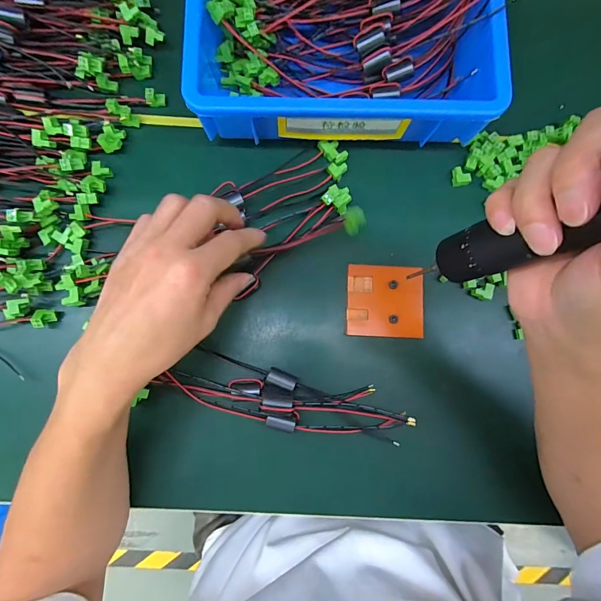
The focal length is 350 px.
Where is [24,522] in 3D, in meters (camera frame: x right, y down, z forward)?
(-0.199, 0.160, 0.255)

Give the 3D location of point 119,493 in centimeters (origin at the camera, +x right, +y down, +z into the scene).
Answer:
(-15.4, 16.4, 30.1)

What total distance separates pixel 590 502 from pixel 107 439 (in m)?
0.356

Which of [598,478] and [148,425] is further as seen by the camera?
[148,425]

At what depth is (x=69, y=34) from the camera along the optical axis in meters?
0.366

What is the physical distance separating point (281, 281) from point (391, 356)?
134 mm

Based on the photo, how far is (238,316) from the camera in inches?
13.88

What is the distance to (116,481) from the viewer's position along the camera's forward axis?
0.950 ft

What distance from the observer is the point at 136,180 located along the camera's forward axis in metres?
0.377

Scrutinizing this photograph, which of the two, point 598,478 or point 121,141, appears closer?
point 598,478

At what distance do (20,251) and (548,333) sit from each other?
1.482 ft

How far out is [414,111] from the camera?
34.7cm

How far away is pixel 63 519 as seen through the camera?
0.838ft

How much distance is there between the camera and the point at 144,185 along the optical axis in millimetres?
378

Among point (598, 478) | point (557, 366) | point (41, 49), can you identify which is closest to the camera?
point (557, 366)

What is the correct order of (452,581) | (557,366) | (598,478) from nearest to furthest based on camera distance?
(557,366)
(598,478)
(452,581)

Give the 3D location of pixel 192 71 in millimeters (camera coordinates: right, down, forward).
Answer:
(-94, -200, 309)

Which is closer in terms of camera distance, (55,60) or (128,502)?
(128,502)

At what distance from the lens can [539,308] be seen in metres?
0.202

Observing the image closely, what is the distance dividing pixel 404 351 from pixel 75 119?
0.414m

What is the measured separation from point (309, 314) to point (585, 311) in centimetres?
22.9

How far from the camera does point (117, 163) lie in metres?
0.375

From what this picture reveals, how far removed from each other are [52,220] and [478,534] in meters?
0.548
